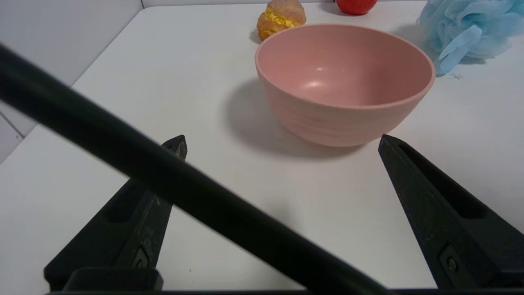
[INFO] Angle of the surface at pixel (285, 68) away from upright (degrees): 19
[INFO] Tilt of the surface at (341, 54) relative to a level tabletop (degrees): 76
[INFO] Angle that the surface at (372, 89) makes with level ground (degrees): 57
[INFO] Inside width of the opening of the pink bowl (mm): 138
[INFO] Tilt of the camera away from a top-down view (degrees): 44
